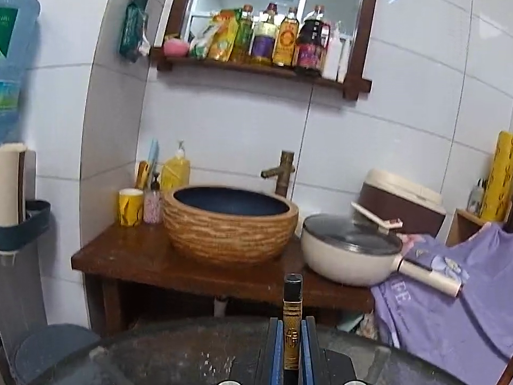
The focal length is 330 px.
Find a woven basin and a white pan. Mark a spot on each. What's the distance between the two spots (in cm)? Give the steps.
Woven basin: pixel (230, 224), depth ≈ 74.4 cm
White pan: pixel (349, 248), depth ≈ 78.4 cm
Offset in the image plane ≈ 28.8 cm
Depth offset = 78.4 - 74.4 = 4.0 cm
Distance = √(offset in the image plane² + depth offset²) = √(28.8² + 4.0²) = 29.1 cm
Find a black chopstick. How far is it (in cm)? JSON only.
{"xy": [291, 310], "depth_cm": 11.8}
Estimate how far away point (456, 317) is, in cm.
75.6
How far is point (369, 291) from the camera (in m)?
0.847
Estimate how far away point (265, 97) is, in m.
1.054
